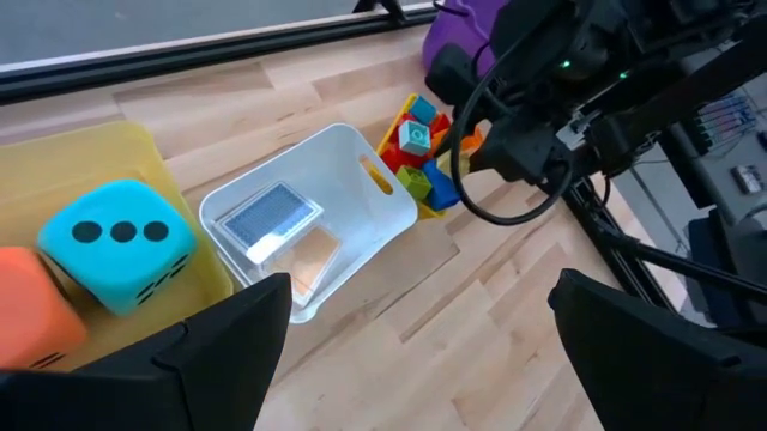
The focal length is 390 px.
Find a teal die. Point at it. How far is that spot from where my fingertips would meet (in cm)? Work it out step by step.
Where the fingertips would meet: at (422, 286), depth ≈ 11.0 cm
Teal die: at (118, 243), depth ≈ 28.2 cm
Ahead = object depth - fingertip depth = 28.2 - 11.0 = 17.2 cm
Right of the fingertips ≈ -20.8 cm
Down from the fingertips ≈ -0.1 cm
Total distance = √(ahead² + right² + down²) = √(17.2² + (-20.8)² + (-0.1)²) = 27.0 cm
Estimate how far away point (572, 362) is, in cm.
9.6
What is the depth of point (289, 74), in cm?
51.3
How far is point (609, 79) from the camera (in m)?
0.311
